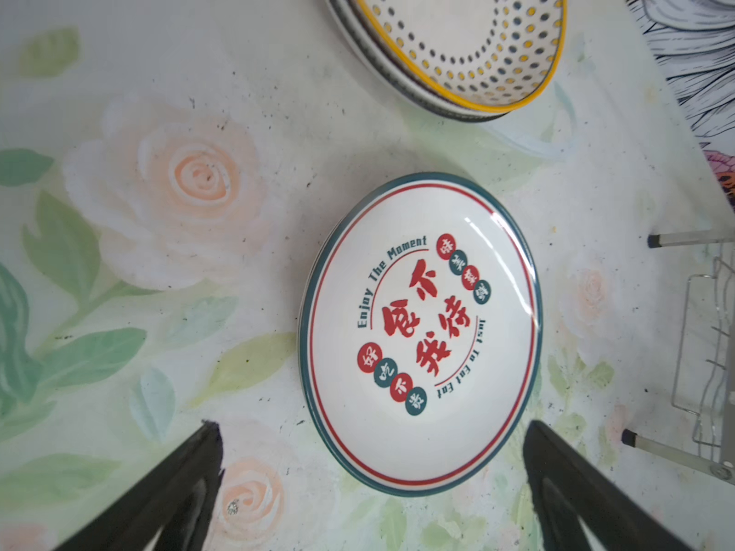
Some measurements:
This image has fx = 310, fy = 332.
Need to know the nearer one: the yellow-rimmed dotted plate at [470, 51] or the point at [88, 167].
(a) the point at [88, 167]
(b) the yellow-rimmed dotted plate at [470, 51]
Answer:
a
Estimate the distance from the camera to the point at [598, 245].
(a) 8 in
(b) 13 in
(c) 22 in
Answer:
b
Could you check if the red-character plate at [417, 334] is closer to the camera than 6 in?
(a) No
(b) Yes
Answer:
a
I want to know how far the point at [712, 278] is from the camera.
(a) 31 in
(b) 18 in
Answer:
b
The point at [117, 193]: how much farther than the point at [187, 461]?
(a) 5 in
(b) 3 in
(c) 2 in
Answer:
b
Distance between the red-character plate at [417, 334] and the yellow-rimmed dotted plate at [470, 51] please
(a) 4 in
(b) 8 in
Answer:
b
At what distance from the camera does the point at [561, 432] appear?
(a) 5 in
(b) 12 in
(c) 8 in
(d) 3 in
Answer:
b
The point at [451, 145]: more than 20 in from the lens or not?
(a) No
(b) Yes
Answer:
a
